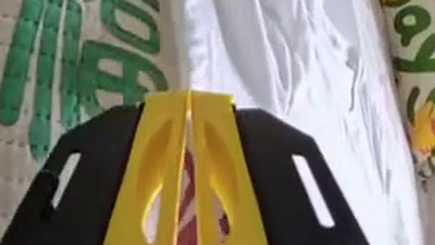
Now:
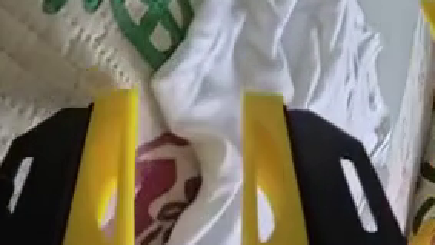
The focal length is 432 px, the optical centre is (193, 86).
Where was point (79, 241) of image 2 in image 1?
moved
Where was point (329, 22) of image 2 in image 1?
out of view
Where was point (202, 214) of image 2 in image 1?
out of view
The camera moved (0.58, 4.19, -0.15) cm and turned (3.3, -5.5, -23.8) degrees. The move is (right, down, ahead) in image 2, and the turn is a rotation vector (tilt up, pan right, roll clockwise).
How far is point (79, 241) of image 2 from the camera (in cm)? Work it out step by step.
In image 1: it moved, so can't triangulate
Depth by eye ≈ 7.7 cm
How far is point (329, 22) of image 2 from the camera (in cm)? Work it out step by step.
In image 1: out of view, so can't triangulate
Depth by eye ≈ 31.9 cm
